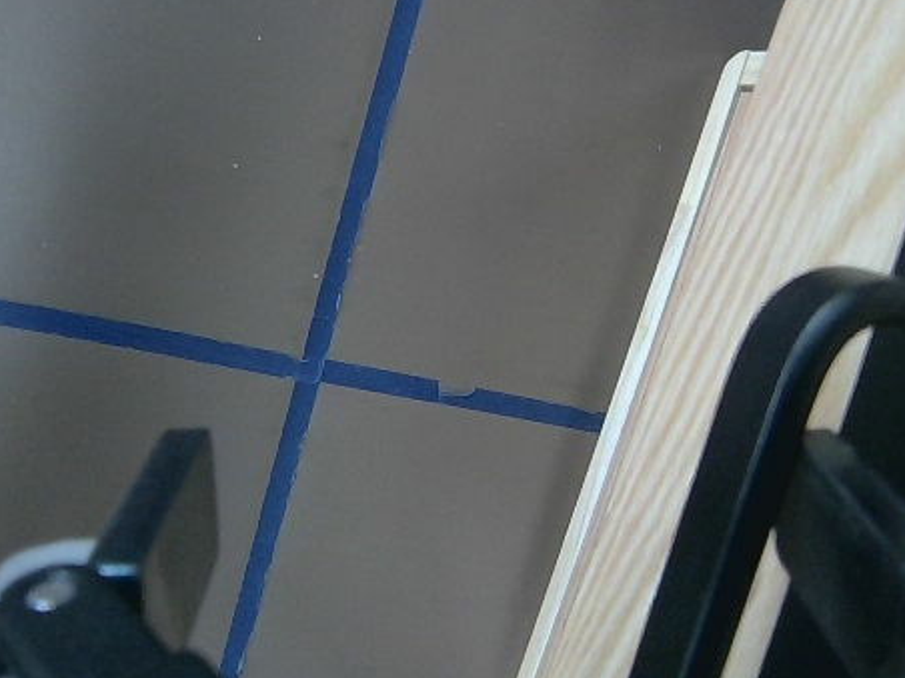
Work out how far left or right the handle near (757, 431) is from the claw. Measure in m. Right 0.037 m.
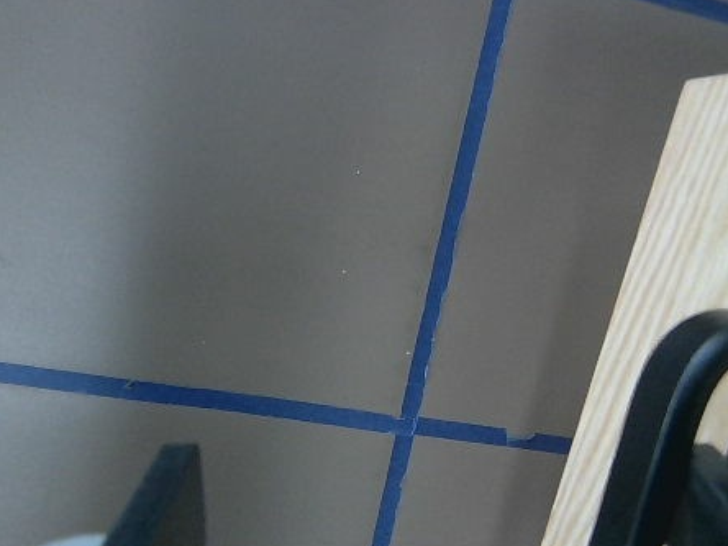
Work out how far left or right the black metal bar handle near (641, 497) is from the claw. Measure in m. Right 0.034 m.
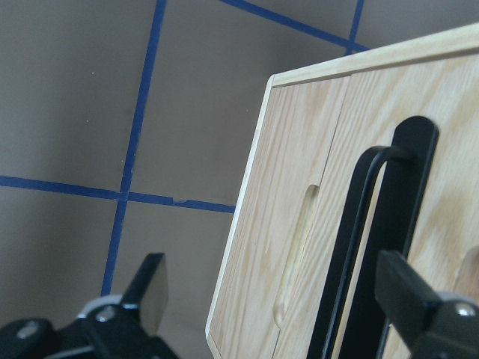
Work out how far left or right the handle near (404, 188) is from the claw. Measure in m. Right 0.074 m.
